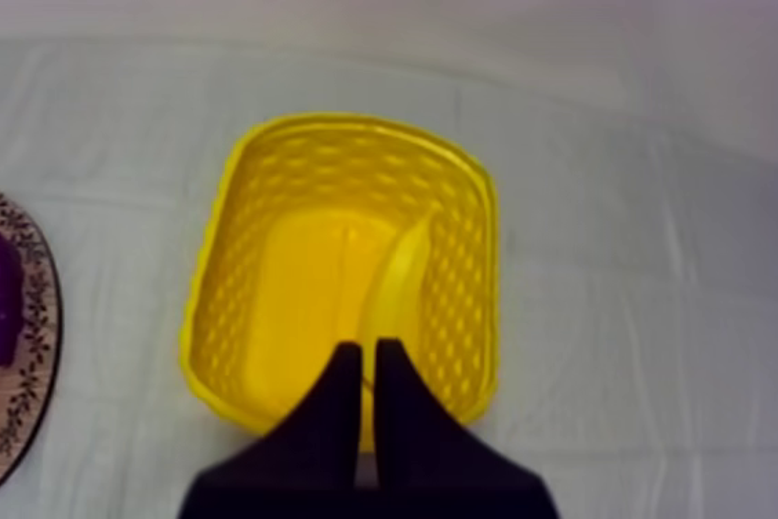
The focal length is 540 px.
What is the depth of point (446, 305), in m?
0.383
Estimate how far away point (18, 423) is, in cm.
31.6
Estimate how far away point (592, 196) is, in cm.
50.3
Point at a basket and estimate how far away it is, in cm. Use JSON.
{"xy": [273, 206], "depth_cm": 41.0}
